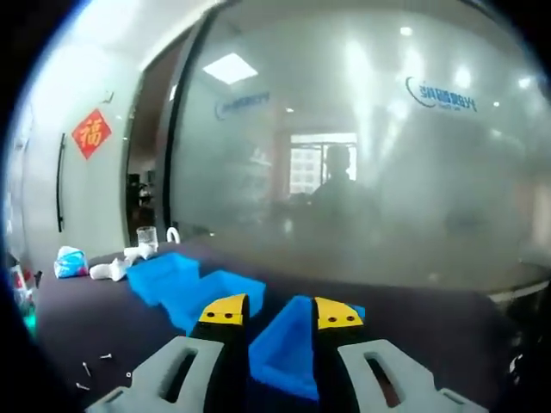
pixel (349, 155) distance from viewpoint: 0.421 metres
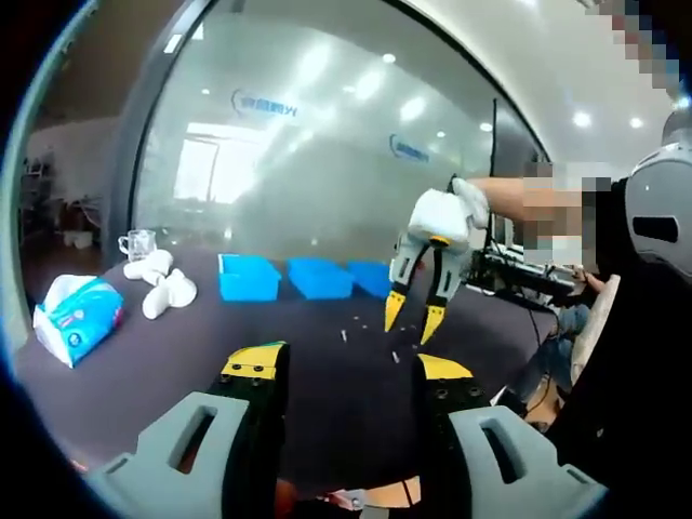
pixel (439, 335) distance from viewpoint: 0.373 metres
